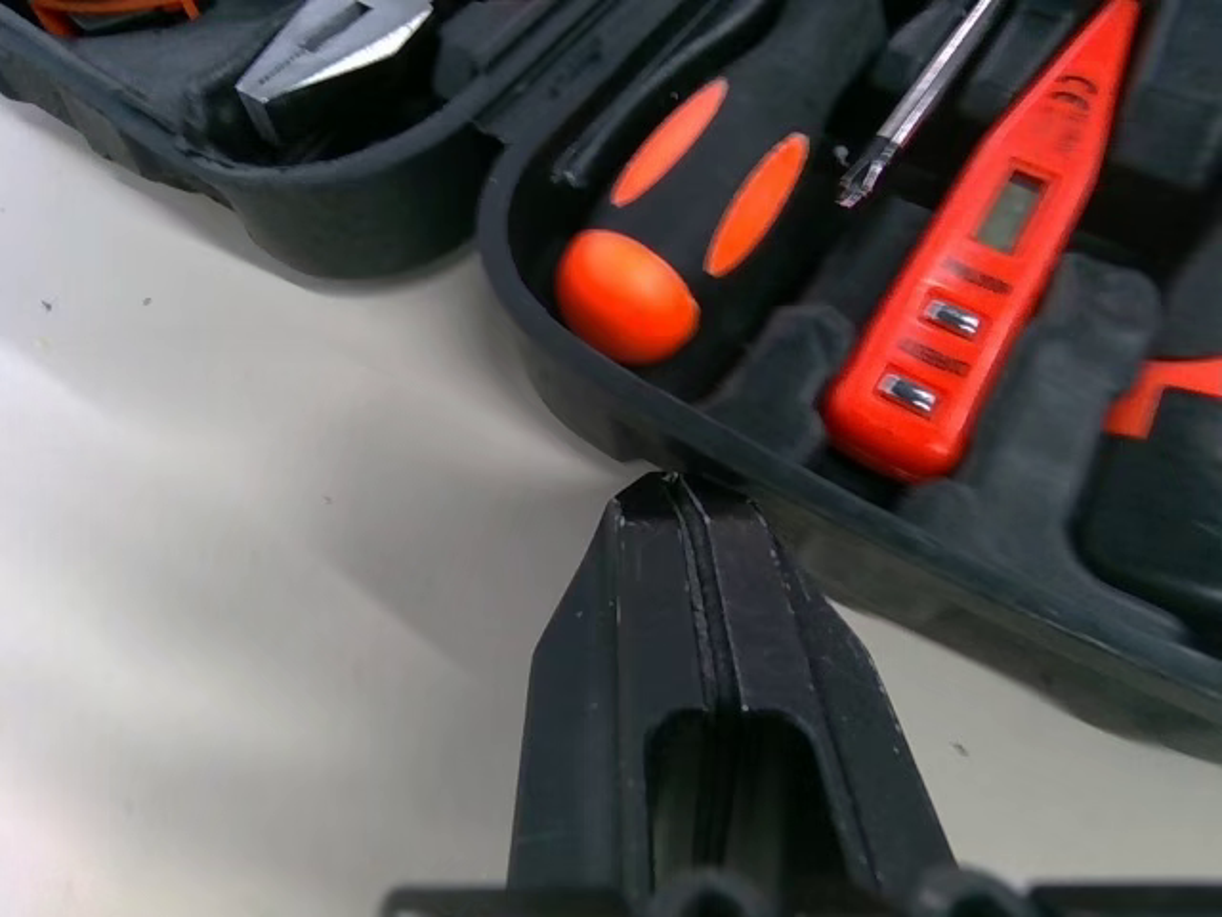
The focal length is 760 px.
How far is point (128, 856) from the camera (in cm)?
8.8
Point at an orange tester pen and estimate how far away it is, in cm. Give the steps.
Position in the image: (974, 268)
Edge pixels: (942, 204), (1057, 261)
Size in the image = √((1057 − 942)² + (261 − 204)²) = 128 px
Physical size ≈ 1.7 cm
Depth = focal length × physical size / size in the image = 760 × 1.7 / 128 = 10.1 cm
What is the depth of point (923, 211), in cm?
11.4
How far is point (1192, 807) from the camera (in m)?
0.089
